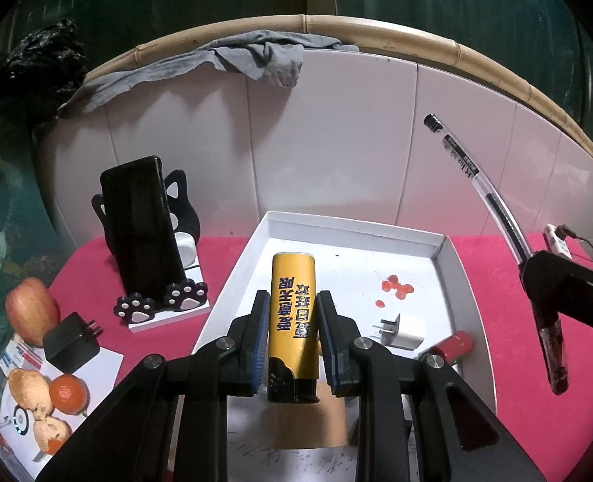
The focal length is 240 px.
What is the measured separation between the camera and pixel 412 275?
0.279 meters

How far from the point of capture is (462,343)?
0.171m

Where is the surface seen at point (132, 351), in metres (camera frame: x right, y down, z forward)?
(-0.167, 0.113, 0.187)

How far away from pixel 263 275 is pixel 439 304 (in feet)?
0.700

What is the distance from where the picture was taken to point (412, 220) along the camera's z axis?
1.073ft

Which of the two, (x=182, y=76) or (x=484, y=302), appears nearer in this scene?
(x=182, y=76)

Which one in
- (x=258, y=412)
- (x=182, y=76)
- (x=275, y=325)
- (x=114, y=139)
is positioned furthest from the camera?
(x=114, y=139)

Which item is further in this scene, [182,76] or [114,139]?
[114,139]

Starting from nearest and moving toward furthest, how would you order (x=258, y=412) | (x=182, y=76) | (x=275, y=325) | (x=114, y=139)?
1. (x=275, y=325)
2. (x=258, y=412)
3. (x=182, y=76)
4. (x=114, y=139)

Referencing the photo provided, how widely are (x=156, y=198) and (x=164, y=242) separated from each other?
4.6cm

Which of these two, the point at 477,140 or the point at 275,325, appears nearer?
the point at 275,325

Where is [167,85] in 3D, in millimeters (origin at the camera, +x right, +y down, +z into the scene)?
(-145, -178, 204)

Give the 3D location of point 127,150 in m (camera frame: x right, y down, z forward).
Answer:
(-0.220, -0.119, 0.244)

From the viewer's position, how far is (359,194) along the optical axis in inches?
11.90

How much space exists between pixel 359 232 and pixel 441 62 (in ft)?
0.905

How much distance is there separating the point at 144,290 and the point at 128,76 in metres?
0.255

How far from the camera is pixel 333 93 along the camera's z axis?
0.226 metres

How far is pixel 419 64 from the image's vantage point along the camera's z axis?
19.9 cm

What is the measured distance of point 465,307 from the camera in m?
0.208

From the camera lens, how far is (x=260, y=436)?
0.463ft

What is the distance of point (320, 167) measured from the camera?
280 mm

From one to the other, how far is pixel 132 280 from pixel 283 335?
0.628 ft

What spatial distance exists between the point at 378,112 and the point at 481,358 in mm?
278
